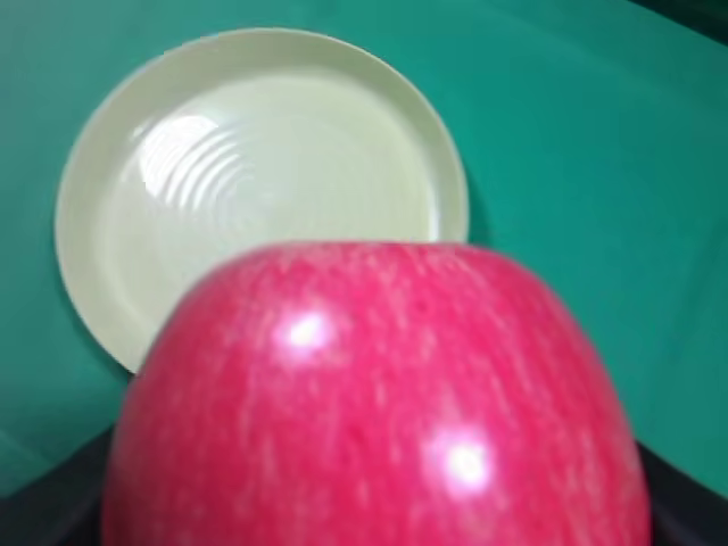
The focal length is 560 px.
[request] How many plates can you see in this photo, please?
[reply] There is one plate in view.
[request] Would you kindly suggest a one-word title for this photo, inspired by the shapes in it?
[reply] Roundness
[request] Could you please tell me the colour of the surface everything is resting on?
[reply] Green, slightly teal
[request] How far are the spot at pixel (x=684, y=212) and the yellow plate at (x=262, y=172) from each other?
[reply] 201mm
